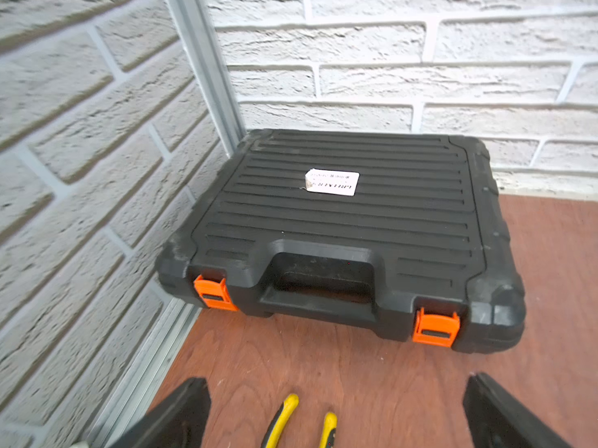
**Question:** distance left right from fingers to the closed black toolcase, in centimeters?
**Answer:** Right 0.8 centimeters

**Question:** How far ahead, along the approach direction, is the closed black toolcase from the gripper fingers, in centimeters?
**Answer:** 19.4 centimeters

